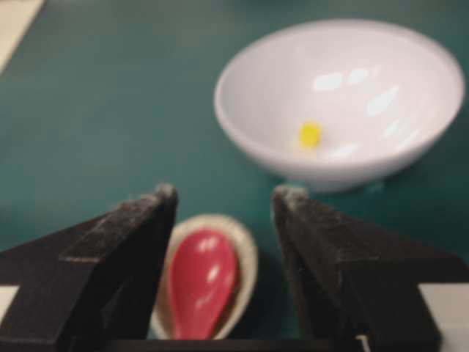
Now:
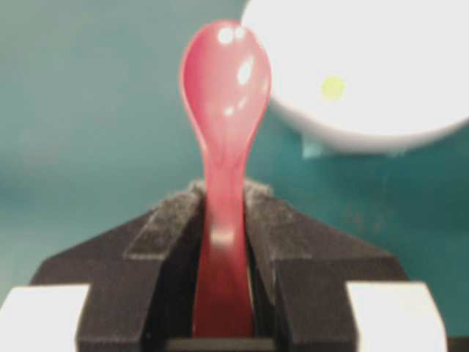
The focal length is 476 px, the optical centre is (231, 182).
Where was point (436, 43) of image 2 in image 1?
[404, 86]
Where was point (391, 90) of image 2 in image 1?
[366, 131]
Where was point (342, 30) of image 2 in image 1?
[317, 82]
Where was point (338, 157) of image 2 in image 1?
[317, 196]
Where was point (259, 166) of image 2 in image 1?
[244, 209]
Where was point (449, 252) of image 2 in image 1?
hidden
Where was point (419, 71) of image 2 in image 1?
[391, 112]
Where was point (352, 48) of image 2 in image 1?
[328, 97]
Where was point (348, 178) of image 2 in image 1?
hidden
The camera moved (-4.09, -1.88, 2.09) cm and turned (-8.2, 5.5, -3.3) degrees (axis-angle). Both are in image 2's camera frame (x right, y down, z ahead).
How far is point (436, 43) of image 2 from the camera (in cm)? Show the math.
Same point in image 1: (404, 86)
Lens distortion: small
Corrected for the turn = (404, 86) rotated by (8.2, -5.5, 3.3) degrees = (367, 26)
Parallax in x = 367 − 436 = -69 px
Pixels from centre = 367 − 231 = 136 px
Depth = (focal length × move right − pixels from centre × move ahead) / parallax = (476 × (-4.09) − 136 × 2.09) / (-69) = (-1946.84 − 284.24) / (-69) = -2231.08 / (-69) = 32.3 cm
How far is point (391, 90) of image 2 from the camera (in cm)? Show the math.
Same point in image 1: (366, 131)
Lens distortion: small
Corrected for the turn = (366, 131) rotated by (8.2, -5.5, 3.3) degrees = (325, 69)
Parallax in x = 325 − 391 = -66 px
Pixels from centre = 325 − 231 = 94 px
Depth = (focal length × move right − pixels from centre × move ahead) / parallax = (476 × (-4.09) − 94 × 2.09) / (-66) = (-1946.84 − 196.46) / (-66) = -2143.3 / (-66) = 32.5 cm
